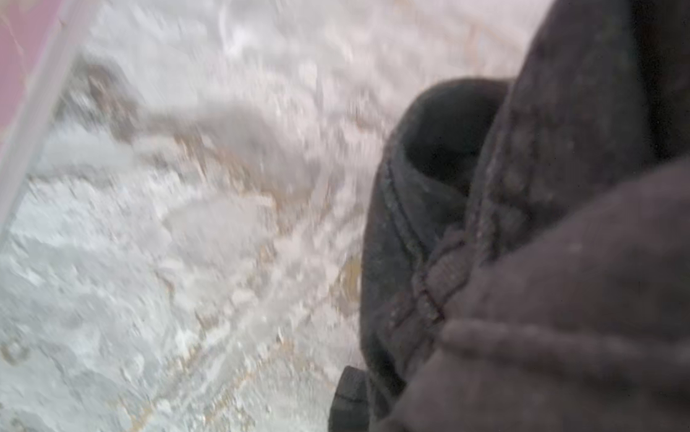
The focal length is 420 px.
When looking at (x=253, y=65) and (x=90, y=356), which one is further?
(x=253, y=65)

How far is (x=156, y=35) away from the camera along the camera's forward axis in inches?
11.58

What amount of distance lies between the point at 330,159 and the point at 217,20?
0.109m

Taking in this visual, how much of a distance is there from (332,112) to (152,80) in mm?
107

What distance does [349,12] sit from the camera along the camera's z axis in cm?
27.6

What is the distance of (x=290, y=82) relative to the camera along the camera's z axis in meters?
0.270

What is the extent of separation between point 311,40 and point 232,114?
6.3 centimetres

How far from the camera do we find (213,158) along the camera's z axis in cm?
26.6

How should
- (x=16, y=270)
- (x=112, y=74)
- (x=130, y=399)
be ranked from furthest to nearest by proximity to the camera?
(x=112, y=74) > (x=16, y=270) > (x=130, y=399)

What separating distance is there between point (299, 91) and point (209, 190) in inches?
2.92

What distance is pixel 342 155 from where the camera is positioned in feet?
0.827

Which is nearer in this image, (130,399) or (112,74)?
(130,399)

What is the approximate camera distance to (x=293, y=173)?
254mm

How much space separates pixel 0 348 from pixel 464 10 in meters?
0.312

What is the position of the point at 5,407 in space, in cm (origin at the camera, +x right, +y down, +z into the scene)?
(-16.9, 9.4, 24.9)

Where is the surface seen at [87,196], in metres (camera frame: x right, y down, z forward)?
(-0.137, -0.007, 0.273)

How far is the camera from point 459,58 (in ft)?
0.837

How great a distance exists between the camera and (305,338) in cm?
22.8

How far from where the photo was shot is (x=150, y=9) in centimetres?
29.9

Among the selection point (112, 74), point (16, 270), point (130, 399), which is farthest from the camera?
point (112, 74)

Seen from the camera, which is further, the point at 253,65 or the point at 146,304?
the point at 253,65

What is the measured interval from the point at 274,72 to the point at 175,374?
0.549ft

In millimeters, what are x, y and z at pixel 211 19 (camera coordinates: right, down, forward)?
(-75, -108, 291)
